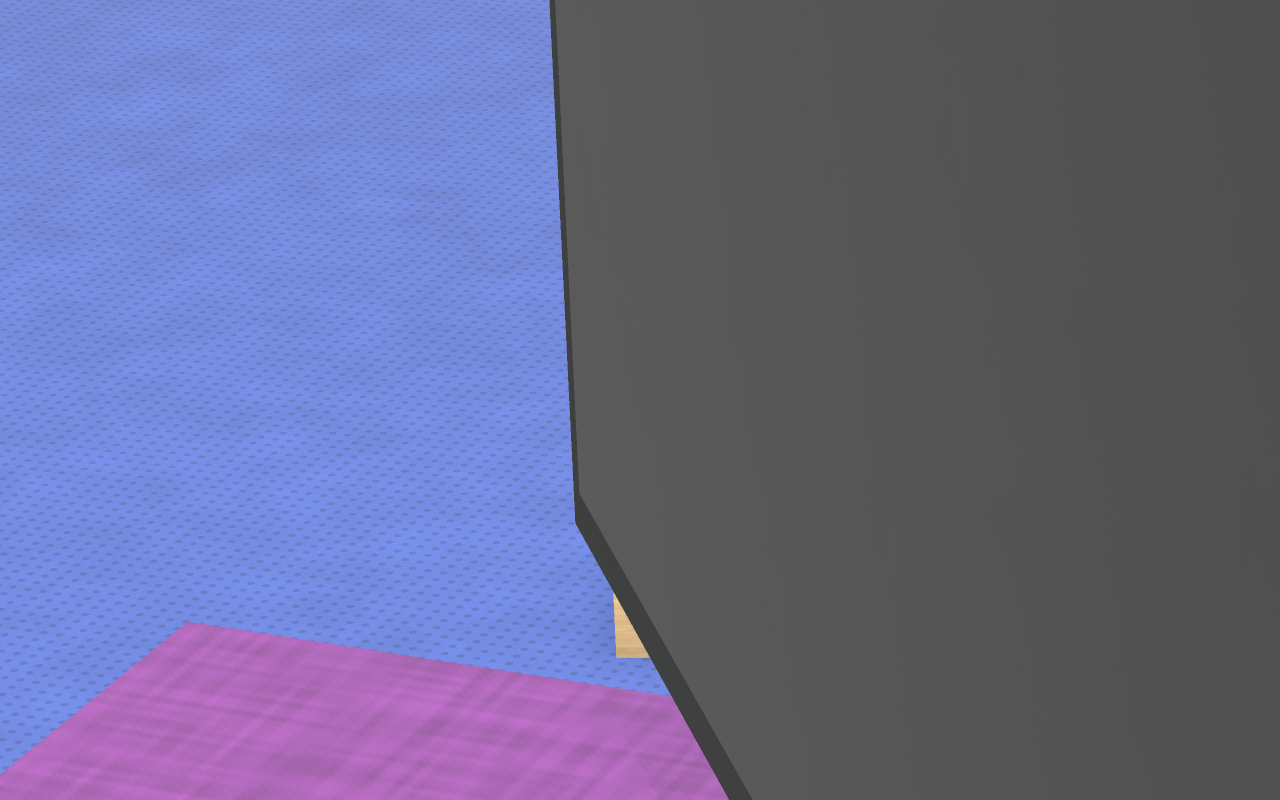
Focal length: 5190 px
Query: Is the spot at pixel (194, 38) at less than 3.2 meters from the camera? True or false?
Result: false
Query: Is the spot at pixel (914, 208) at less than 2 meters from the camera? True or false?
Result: true
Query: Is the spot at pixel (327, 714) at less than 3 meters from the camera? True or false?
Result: true
